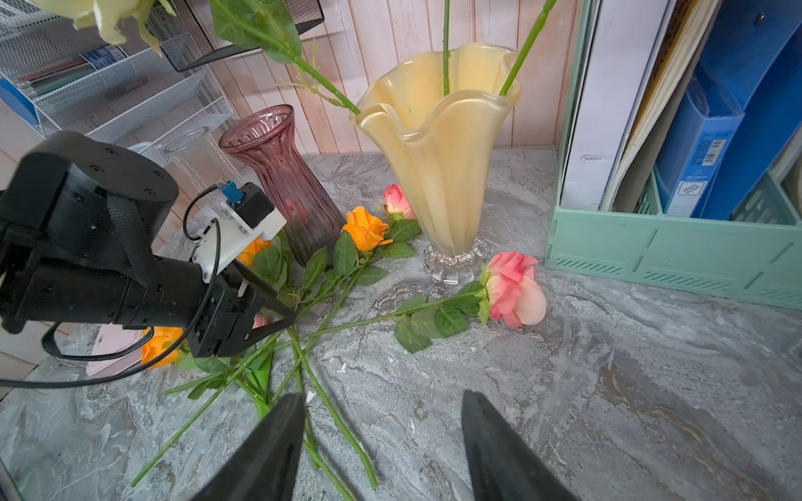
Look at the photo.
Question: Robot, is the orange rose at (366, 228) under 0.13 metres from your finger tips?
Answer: nope

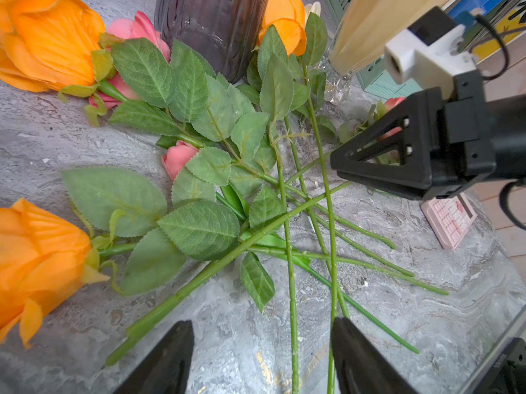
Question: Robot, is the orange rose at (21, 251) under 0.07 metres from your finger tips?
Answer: nope

